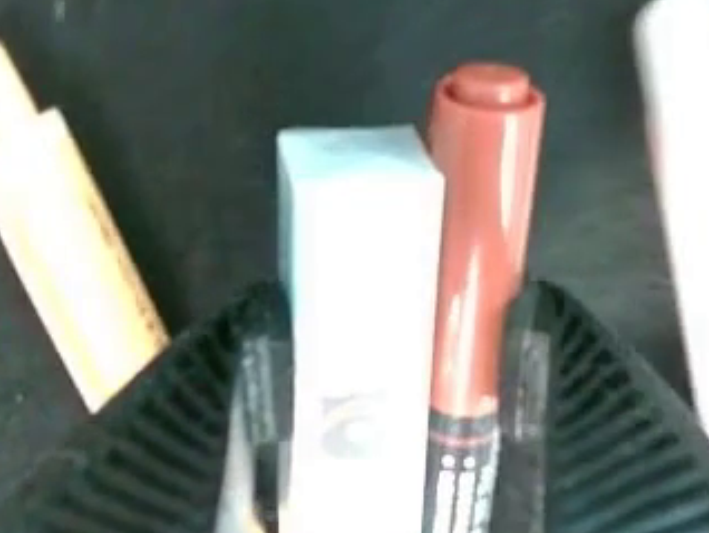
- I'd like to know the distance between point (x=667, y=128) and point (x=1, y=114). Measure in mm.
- about 91 mm
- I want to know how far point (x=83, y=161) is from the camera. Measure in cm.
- about 14.5 cm
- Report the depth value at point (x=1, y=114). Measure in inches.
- about 5.3 in
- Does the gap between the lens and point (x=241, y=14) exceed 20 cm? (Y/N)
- N
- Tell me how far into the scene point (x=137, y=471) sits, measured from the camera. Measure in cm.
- about 10.3 cm
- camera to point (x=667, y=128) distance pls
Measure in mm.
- about 139 mm
